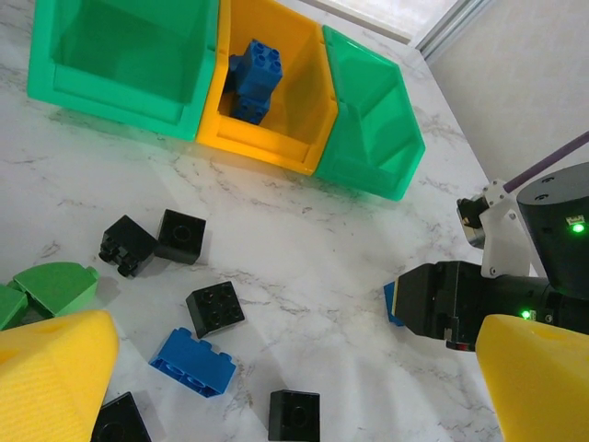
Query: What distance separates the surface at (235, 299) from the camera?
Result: 268 mm
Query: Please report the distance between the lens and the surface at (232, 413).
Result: 249 mm
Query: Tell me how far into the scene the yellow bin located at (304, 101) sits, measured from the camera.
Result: 396 mm
